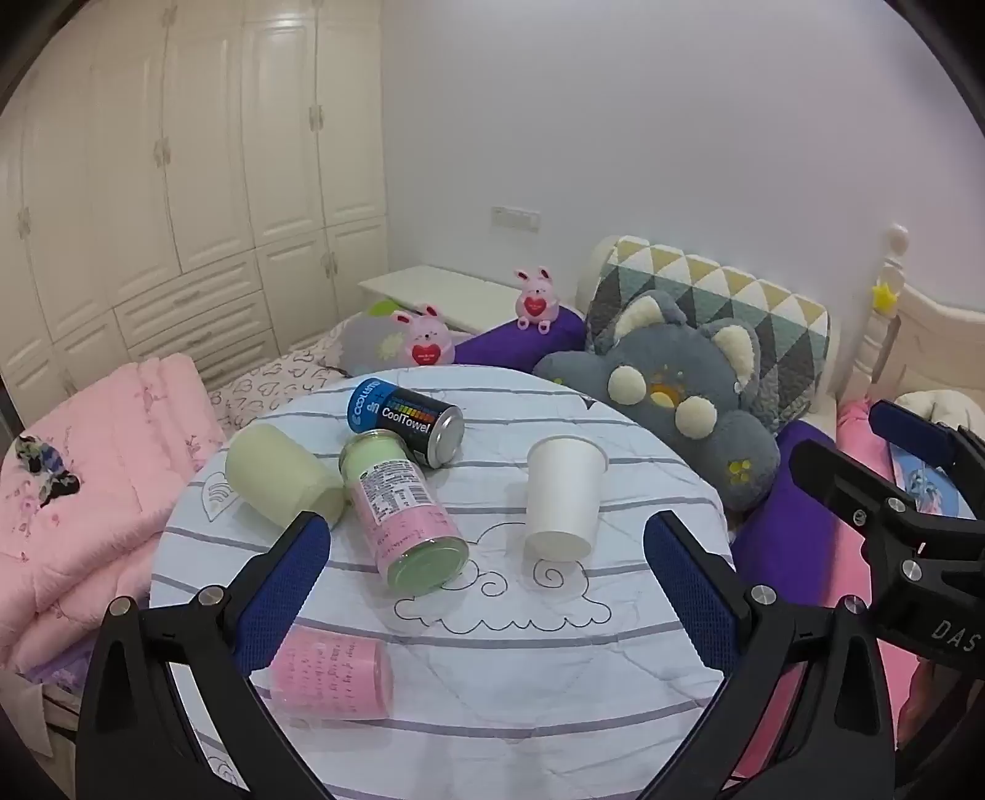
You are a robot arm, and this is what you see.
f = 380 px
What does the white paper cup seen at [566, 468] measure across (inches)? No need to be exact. 2 inches.
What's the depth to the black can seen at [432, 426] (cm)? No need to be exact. 35 centimeters.
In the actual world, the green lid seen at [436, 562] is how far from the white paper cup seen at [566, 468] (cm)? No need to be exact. 12 centimeters.
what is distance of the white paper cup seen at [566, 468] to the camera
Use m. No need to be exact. 0.29 meters.
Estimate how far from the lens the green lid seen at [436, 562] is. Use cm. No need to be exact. 25 centimeters.
